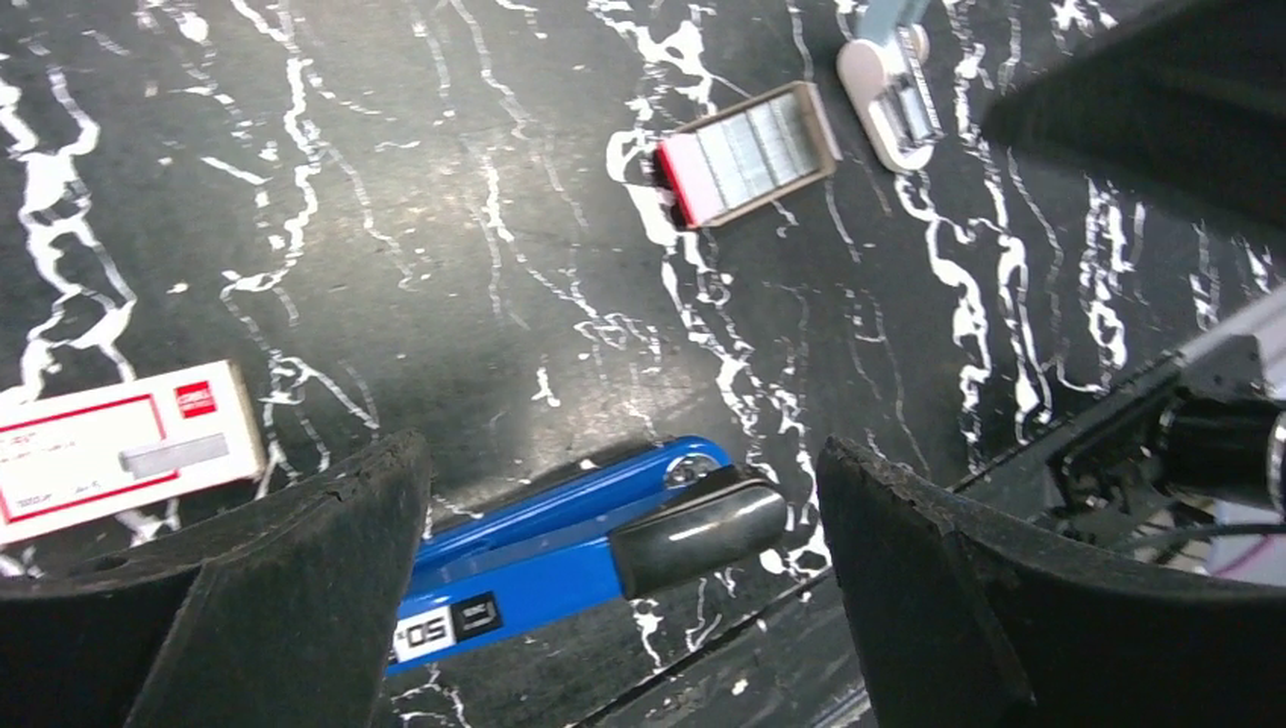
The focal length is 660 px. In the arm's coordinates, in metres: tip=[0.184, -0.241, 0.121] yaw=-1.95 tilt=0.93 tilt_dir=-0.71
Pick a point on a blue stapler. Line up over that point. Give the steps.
Blue stapler: pixel (649, 514)
Going straight down, the gripper lands at: (511, 412)
Gap right in the picture ≈ 0.034 m
Gap up in the picture ≈ -0.032 m
Picture right, in the arm's axes = (cos(yaw), sin(yaw)) = (cos(-1.95), sin(-1.95)) = (-0.370, -0.929)
Picture up, in the arm's axes = (-sin(yaw), cos(yaw)) = (0.929, -0.370)
Move = gap right * picture right + gap up * picture up = 0.034 * (-0.370, -0.929) + (-0.032) * (0.929, -0.370) = (-0.042, -0.020) m
New position = tip + move = (0.184, -0.241) + (-0.042, -0.020) = (0.142, -0.261) m
Length of the move = sqrt((-0.042)^2 + (-0.020)^2) = 0.047 m
Already lined up (within 0.02 m)? 0.047 >= 0.02, so no
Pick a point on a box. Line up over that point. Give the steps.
Box: pixel (122, 446)
Going straight down, the gripper lands at: (511, 412)
Gap right in the picture ≈ -0.118 m
Gap up in the picture ≈ -0.005 m
Picture right, in the arm's axes = (cos(yaw), sin(yaw)) = (cos(-1.95), sin(-1.95)) = (-0.370, -0.929)
Picture up, in the arm's axes = (-sin(yaw), cos(yaw)) = (0.929, -0.370)
Move = gap right * picture right + gap up * picture up = -0.118 * (-0.370, -0.929) + (-0.005) * (0.929, -0.370) = (0.039, 0.111) m
New position = tip + move = (0.184, -0.241) + (0.039, 0.111) = (0.223, -0.130) m
Length of the move = sqrt(0.039^2 + 0.111^2) = 0.118 m
Already lined up (within 0.02 m)? 0.118 >= 0.02, so no
